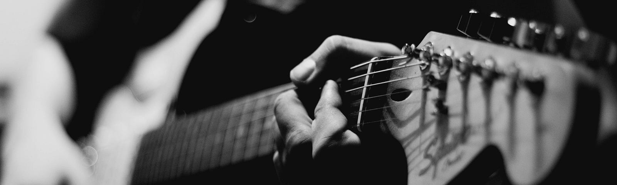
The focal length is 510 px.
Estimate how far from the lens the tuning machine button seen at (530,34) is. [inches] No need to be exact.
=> 9
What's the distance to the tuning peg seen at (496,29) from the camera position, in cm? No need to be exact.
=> 26
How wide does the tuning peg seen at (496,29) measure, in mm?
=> 17
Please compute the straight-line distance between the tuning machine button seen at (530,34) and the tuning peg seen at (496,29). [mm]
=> 26
